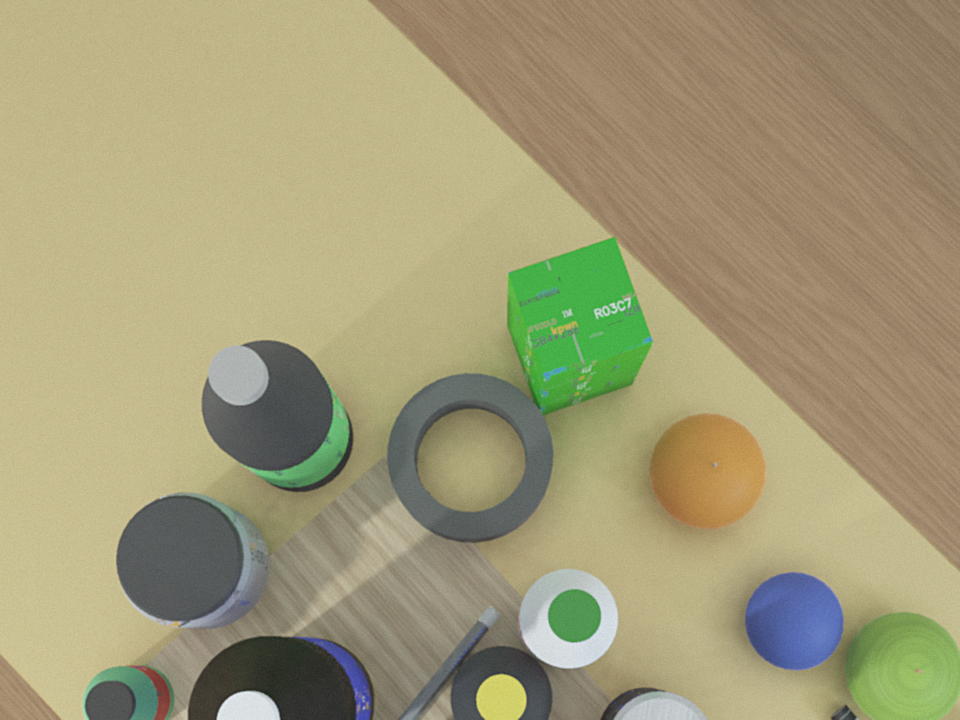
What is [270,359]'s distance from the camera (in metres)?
1.027

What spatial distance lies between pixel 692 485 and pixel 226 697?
1.209 feet

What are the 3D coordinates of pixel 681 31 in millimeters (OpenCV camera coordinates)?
(224, -365, 1972)

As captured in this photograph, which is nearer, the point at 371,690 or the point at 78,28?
the point at 371,690

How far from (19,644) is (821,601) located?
0.547 m

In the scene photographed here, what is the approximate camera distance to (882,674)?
1.150 m

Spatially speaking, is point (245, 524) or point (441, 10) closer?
point (245, 524)

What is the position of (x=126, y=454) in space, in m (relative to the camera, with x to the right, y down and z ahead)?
(-0.248, 0.066, 1.245)

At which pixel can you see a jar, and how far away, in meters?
(192, 562), 1.113 meters

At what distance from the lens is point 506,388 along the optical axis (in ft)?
3.938

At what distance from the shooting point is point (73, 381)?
125.4 cm

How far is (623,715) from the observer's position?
109.3 cm

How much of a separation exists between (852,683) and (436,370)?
354 mm

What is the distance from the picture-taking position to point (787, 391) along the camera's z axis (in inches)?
75.05

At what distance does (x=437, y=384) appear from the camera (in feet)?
3.941

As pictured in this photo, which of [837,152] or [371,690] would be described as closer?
[371,690]

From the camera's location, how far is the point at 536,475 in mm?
1191

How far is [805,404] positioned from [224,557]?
37.14 inches
